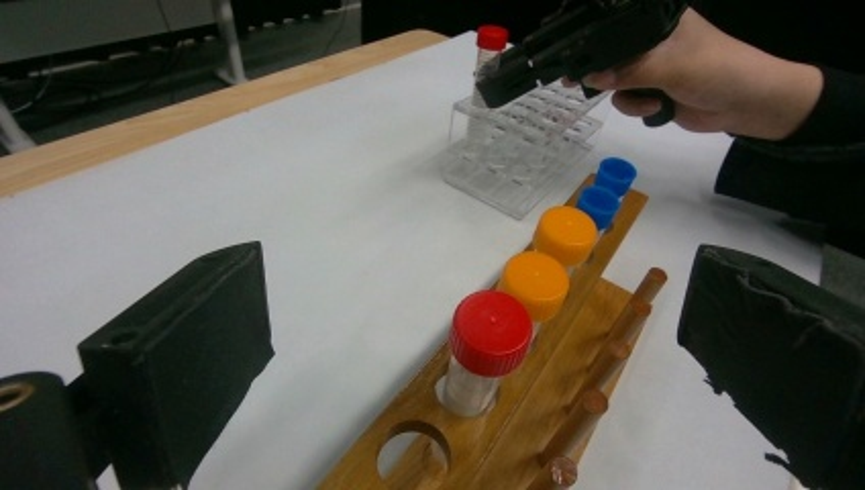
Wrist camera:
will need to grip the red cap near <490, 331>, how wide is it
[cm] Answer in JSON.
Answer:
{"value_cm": 1.9}
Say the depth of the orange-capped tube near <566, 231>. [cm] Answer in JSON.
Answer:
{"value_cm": 15.6}
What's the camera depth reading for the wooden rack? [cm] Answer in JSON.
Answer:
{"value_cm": 23.7}
